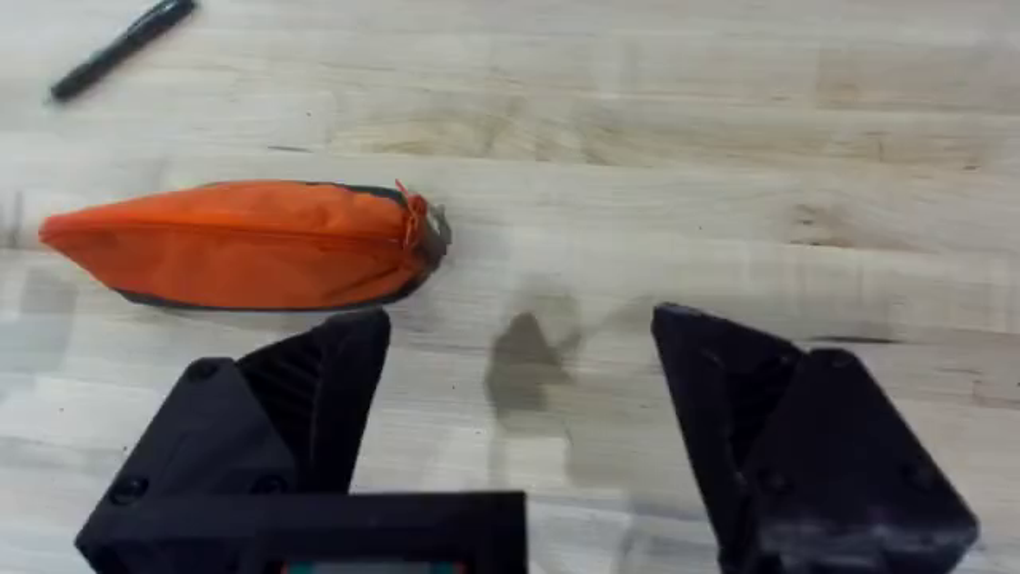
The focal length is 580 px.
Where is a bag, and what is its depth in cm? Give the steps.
Position in the image: (243, 246)
Opposite edges: (50, 245), (445, 245)
Size in pixels = 445 − 50 = 395 px
True size ≈ 23.9 cm
Depth = focal length × true size ÷ size in pixels = 580 × 23.9 ÷ 395 = 35.1 cm
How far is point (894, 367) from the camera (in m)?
0.36
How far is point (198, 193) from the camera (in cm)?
34.6
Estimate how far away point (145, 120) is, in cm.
44.1
